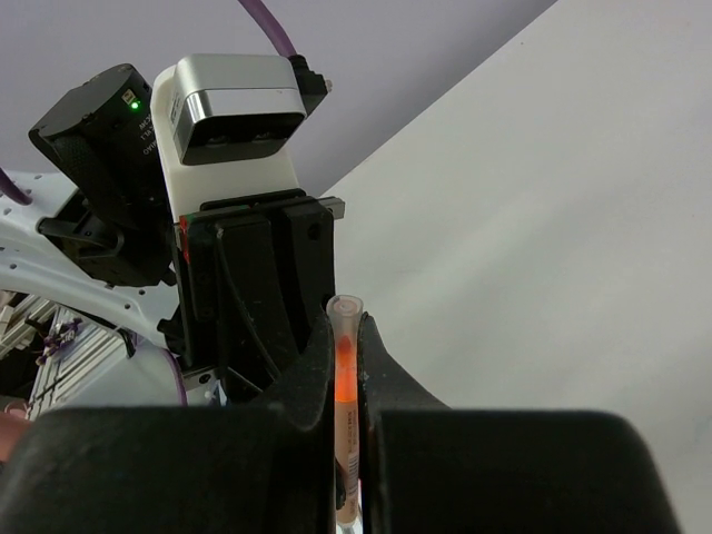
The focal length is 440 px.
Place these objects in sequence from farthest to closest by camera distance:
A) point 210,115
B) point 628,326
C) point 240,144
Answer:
point 628,326, point 240,144, point 210,115

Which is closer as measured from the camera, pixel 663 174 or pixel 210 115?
pixel 210 115

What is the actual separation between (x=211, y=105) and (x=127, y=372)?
27.53 inches

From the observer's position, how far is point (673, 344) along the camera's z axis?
0.314 metres

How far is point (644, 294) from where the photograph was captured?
34.5 centimetres

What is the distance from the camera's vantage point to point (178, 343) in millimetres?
400

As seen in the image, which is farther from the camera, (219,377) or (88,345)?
(88,345)

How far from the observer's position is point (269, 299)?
17.9 centimetres

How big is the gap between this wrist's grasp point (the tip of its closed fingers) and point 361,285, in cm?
38.4

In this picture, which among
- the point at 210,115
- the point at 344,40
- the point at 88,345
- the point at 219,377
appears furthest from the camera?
the point at 88,345

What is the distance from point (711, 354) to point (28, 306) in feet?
4.523

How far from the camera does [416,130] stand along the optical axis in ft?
2.177

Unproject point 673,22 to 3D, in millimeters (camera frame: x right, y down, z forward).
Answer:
(371, -285, 501)

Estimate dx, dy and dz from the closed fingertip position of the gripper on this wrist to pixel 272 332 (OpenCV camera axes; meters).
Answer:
(-0.032, 0.005, 0.030)

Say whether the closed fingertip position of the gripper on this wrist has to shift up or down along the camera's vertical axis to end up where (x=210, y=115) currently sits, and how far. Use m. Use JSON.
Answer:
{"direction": "up", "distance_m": 0.070}

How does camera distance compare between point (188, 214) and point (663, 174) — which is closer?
point (188, 214)

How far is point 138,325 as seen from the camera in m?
0.412

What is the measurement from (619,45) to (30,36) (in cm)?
71.6

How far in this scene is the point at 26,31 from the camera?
51.7 cm

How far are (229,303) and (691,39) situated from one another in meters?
0.575

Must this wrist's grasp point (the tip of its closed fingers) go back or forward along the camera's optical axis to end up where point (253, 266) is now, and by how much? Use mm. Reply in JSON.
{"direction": "forward", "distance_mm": 25}

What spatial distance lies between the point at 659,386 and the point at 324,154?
576mm

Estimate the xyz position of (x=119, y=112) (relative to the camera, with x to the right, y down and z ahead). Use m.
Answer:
(-0.111, -0.074, 0.204)

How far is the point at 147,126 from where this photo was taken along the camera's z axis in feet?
0.698

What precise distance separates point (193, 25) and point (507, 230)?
479 mm

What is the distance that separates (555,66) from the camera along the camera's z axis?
57.3cm

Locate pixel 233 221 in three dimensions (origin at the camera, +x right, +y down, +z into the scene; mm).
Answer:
(-47, -18, 171)
